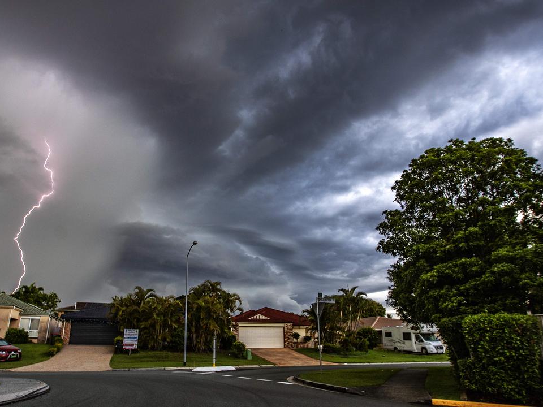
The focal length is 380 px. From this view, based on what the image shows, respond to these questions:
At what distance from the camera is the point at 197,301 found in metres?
36.8

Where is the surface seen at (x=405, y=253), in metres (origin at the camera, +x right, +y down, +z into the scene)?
(5.93, 2.23, 17.13)

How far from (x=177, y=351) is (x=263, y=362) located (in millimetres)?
9514

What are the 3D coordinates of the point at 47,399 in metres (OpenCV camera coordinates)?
(-6.26, 5.50, 10.38)

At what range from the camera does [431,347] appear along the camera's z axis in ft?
139

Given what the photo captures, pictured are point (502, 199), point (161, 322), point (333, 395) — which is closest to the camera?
point (333, 395)

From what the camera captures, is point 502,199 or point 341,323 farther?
point 341,323

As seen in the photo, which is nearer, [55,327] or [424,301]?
[424,301]

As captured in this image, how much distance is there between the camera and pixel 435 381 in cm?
1648

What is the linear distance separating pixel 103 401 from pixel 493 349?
1114 cm

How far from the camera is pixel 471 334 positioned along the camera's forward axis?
470 inches

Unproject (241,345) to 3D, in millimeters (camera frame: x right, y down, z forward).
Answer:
(-2899, 13655, 36475)

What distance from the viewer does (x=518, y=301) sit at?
45.7 ft

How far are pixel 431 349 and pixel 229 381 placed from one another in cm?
3342

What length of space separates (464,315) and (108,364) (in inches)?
983

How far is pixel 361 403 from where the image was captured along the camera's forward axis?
11146mm

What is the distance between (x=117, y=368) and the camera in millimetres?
26074

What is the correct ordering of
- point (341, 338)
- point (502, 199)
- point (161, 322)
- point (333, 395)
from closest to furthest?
point (333, 395) → point (502, 199) → point (161, 322) → point (341, 338)

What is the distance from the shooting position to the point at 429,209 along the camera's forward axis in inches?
658

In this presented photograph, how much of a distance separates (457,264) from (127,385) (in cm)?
1312

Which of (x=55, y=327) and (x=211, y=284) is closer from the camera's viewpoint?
(x=211, y=284)

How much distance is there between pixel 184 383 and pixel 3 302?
3761 centimetres

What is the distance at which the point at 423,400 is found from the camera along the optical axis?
39.7 feet
